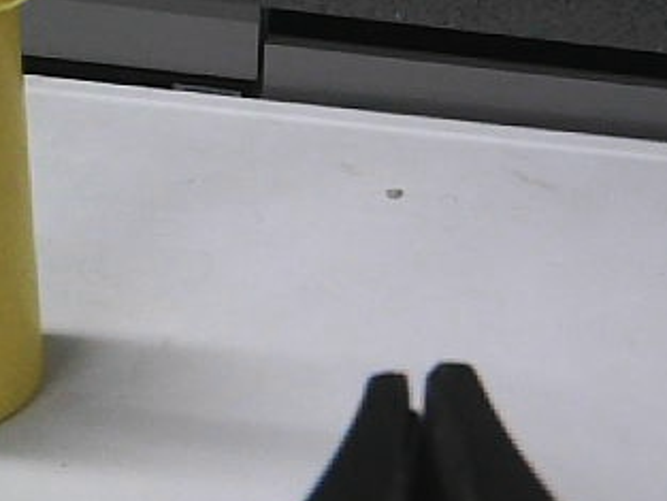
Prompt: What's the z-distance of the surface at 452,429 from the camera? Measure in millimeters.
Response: Around 98 millimeters.

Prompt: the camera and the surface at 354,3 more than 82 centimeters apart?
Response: No.

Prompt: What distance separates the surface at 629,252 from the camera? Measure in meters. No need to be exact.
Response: Around 0.48 meters.

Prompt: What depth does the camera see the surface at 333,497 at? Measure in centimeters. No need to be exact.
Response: Around 9 centimeters.

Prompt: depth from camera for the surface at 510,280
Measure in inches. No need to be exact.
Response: Around 18 inches.

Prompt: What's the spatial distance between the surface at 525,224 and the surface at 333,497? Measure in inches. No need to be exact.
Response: Around 16 inches.

